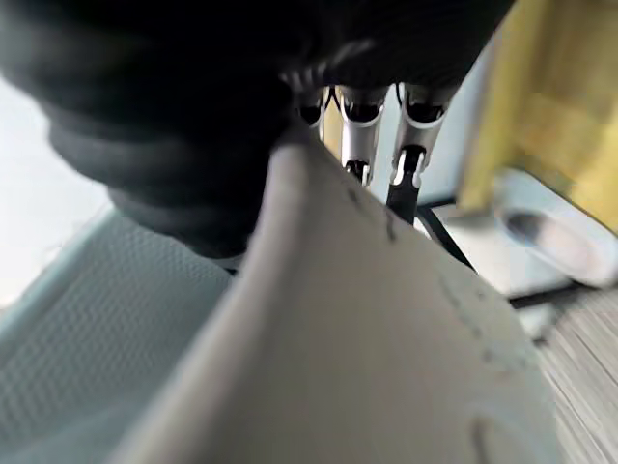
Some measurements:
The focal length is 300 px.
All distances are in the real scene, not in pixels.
- how far is it the spot at pixel 210,252 to the spot at pixel 140,312
- 1.9 cm
- Guess how far the spot at pixel 210,252 is from the lens.
- 6.5 cm
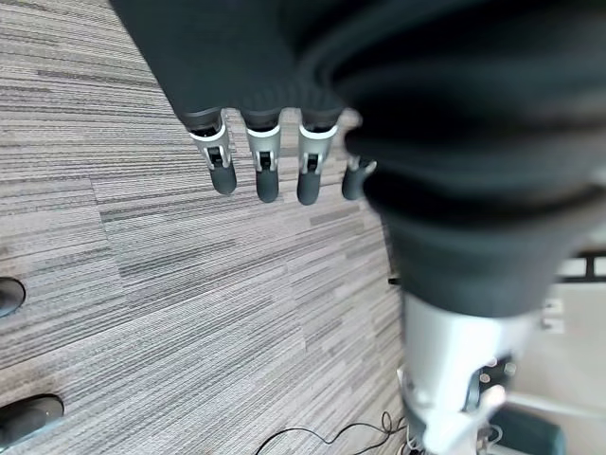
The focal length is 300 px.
- how far is it the spot at pixel 571,270 to the spot at pixel 336,196
- 85.6 cm
- Guess how far the spot at pixel 126,330 is from the lens.
- 59.2 cm
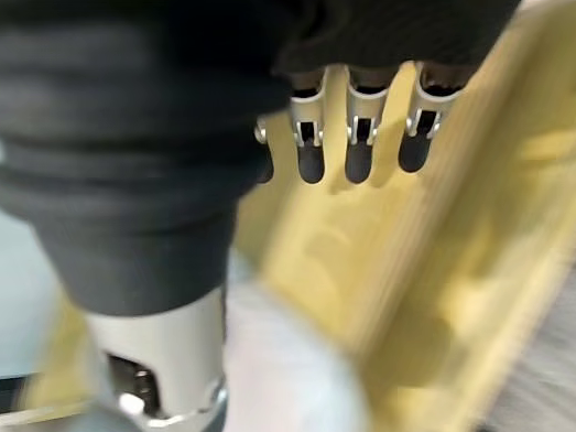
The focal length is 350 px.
- how far is it the spot at pixel 140,101 to the spot at pixel 536,34
- 21.8 cm
- Guess how far the spot at pixel 208,369 is from the lens.
- 6.9 cm
